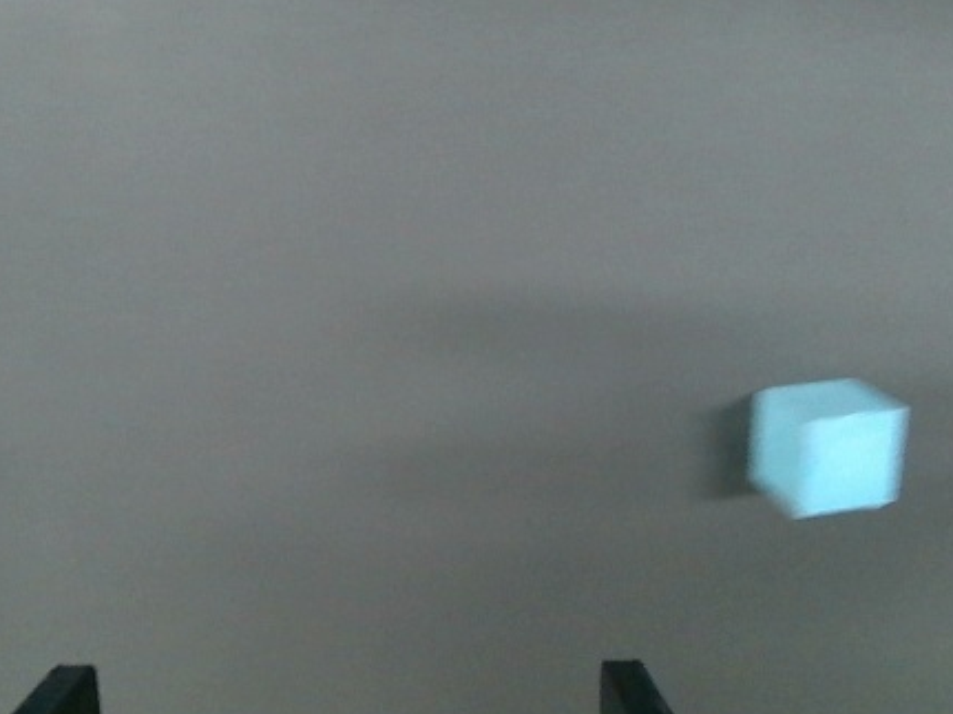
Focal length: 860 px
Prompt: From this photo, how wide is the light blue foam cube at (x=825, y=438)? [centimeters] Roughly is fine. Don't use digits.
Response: Nine centimetres.

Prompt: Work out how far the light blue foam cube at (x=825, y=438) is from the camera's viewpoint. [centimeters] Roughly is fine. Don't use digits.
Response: Forty-eight centimetres.

